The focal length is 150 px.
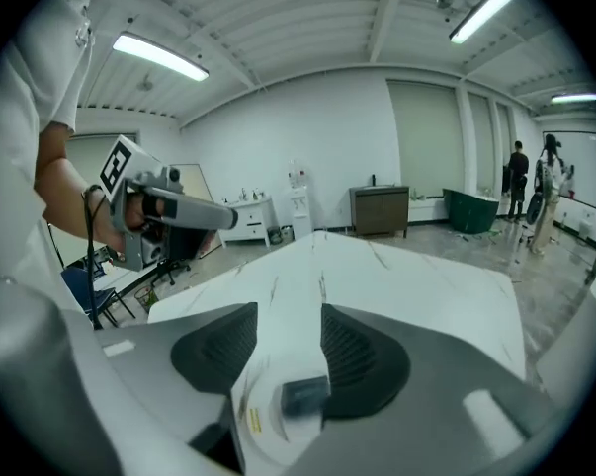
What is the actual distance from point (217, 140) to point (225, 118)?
49.6 cm

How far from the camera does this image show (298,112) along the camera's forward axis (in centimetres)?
208.0

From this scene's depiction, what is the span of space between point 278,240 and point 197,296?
239.3 cm

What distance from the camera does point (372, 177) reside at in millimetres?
2264

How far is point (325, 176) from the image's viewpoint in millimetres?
2458

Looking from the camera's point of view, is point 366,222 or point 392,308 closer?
point 392,308

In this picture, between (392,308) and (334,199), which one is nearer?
(392,308)

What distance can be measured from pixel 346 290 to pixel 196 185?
350.8cm

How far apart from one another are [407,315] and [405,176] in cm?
302.9

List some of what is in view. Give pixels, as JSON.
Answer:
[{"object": "small dark grey block", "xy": [302, 395]}, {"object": "plate", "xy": [246, 408]}]

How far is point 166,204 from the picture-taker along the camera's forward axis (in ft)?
0.383

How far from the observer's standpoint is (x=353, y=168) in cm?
231.1

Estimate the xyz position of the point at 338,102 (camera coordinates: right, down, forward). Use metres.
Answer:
(0.694, -2.232, 1.897)

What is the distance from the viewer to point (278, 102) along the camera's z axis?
205.1 centimetres

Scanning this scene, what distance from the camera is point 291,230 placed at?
9.141 ft

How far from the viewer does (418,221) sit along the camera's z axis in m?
2.431

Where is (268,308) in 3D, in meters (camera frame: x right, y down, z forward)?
(-0.067, 0.164, 0.325)

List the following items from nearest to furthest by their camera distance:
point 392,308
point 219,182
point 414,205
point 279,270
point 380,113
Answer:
point 392,308 < point 279,270 < point 380,113 < point 414,205 < point 219,182
